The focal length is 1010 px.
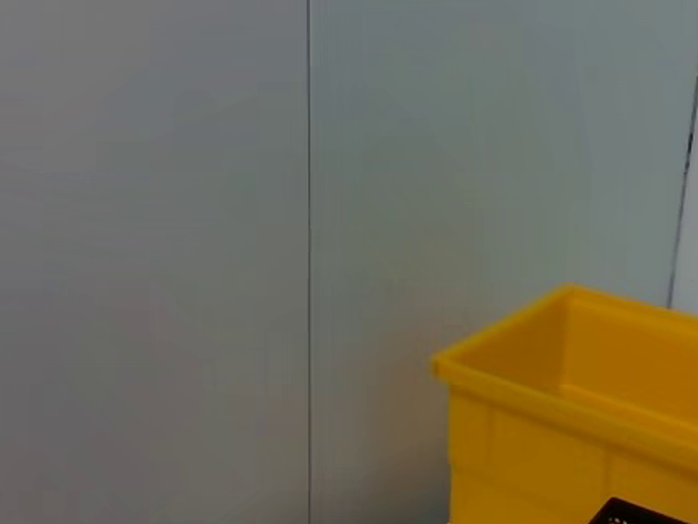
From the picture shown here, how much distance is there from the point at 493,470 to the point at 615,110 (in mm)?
295

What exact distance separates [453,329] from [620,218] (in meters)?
0.195

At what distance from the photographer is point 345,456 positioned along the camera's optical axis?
555 millimetres

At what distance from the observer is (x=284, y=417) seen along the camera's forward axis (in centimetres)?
51.0

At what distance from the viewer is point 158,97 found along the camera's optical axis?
1.329 feet

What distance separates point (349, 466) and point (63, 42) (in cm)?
29.1

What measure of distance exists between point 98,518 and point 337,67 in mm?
230

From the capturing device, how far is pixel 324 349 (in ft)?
1.705

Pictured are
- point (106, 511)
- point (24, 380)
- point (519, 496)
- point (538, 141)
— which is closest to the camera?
point (24, 380)

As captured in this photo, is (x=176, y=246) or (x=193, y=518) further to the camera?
(x=193, y=518)

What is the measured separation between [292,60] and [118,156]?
0.324 feet

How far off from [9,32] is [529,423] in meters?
0.282

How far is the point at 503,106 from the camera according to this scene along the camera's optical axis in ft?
1.916

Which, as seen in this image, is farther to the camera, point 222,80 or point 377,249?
point 377,249

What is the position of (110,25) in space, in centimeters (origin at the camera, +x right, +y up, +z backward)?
(-9.0, 8.9, -38.2)

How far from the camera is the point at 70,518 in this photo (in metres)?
0.426

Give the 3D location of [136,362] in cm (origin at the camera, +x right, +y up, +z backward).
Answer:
(-9.0, -4.3, -43.1)

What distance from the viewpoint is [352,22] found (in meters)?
0.476

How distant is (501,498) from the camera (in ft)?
1.646

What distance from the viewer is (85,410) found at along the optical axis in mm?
418

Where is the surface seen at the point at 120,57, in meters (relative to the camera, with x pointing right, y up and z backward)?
(-0.088, 0.079, -0.388)

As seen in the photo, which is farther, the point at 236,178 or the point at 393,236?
the point at 393,236

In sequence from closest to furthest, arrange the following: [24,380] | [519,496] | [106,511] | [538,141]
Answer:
[24,380] < [106,511] < [519,496] < [538,141]
